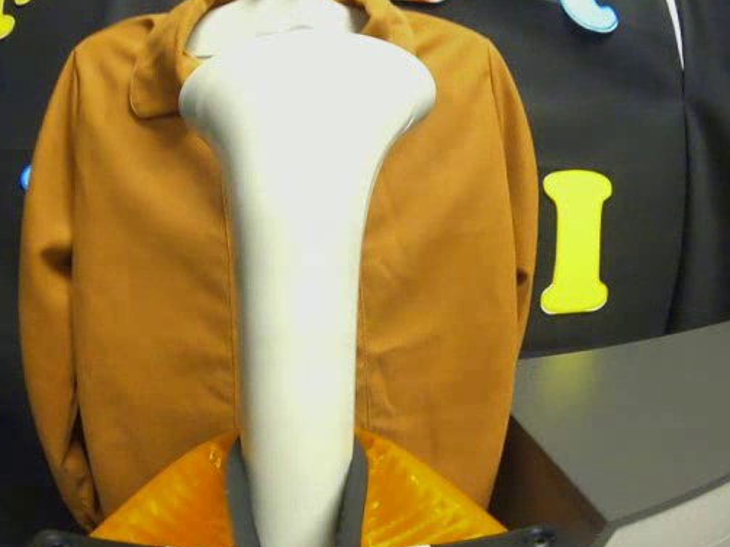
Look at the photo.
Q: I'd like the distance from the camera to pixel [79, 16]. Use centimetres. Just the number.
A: 60.6
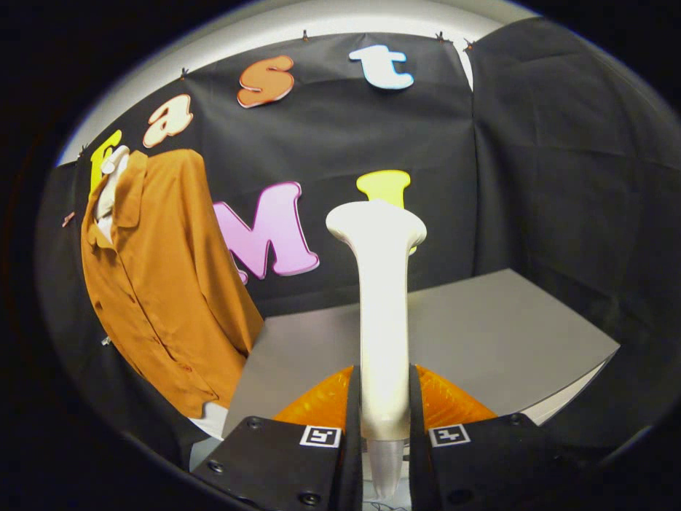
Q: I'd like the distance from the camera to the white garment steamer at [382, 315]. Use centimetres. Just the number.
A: 13.7
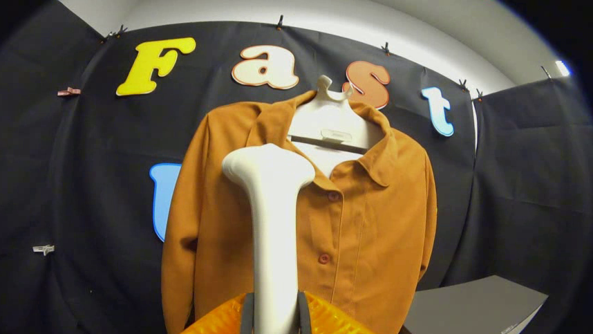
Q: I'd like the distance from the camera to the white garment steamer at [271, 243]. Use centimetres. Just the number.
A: 13.2
